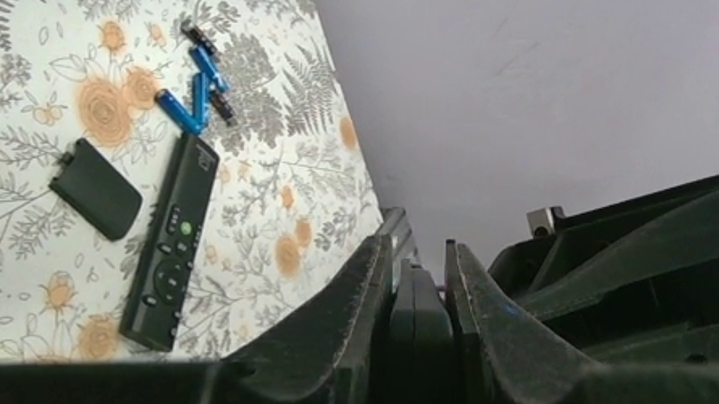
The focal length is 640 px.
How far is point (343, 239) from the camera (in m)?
0.68
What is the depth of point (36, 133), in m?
0.35
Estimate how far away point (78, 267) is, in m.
0.36
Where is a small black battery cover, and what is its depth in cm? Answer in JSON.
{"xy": [88, 183], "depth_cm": 37.1}
